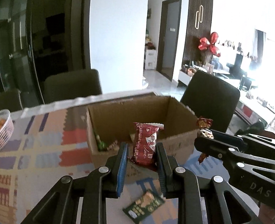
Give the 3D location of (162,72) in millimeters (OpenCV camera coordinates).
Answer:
(698, -1109, 3402)

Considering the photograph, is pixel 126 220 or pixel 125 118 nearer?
pixel 126 220

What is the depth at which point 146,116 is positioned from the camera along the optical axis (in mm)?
358

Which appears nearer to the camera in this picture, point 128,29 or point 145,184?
point 145,184

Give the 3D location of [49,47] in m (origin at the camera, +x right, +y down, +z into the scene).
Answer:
(-1.087, -0.784, 1.121)

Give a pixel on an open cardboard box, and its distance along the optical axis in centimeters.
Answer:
(141, 114), 34.8 centimeters

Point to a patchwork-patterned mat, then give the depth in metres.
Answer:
(39, 159), 0.298 metres

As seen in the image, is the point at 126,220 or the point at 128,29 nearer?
the point at 126,220

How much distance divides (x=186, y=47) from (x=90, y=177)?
2.675m

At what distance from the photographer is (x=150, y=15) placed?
3.151 meters

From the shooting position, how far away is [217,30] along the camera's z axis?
6.570ft

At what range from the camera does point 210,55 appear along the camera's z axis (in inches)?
85.51

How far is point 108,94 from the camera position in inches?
26.08

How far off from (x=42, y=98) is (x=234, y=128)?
2799 mm

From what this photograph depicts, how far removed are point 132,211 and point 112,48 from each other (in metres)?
1.335

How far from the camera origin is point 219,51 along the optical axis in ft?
6.428

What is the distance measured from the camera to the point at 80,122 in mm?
463

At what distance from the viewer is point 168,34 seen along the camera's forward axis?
2.944 meters

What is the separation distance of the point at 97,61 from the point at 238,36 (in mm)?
3525

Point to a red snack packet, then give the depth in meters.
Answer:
(146, 145), 0.114 meters
